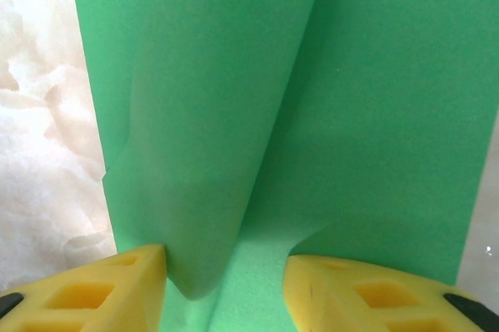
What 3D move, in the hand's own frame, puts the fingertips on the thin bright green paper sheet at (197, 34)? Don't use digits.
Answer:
left: one centimetre, up: six centimetres and forward: zero centimetres
